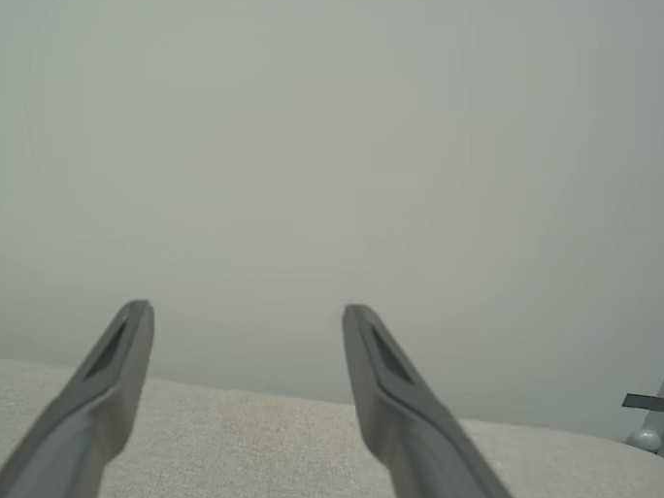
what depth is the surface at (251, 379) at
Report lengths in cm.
67
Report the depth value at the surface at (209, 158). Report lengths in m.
0.57
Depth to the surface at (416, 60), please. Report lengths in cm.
55
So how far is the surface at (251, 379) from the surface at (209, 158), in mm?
315
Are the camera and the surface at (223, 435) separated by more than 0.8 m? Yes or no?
no
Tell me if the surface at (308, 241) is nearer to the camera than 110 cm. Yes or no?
yes
